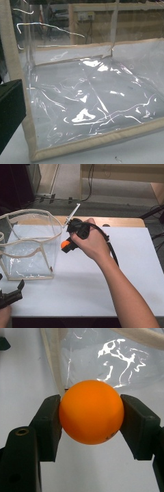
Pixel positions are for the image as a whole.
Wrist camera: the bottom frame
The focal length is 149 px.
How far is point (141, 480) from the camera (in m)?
0.250
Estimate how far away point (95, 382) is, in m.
0.099
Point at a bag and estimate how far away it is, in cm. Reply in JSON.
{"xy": [126, 359], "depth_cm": 29.8}
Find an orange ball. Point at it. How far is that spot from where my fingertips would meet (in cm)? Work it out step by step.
Where the fingertips would meet: pixel (91, 418), depth ≈ 11.2 cm
Orange ball: pixel (91, 416), depth ≈ 8.7 cm
Forward = object depth − fingertip depth = 8.7 − 11.2 = -2.5 cm
Right of the fingertips ≈ -0.2 cm
Down from the fingertips ≈ -0.3 cm
Straight-line distance = √(forward² + right² + down²) = √((-2.5)² + (-0.2)² + (-0.3)²) = 2.5 cm
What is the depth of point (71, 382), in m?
0.306
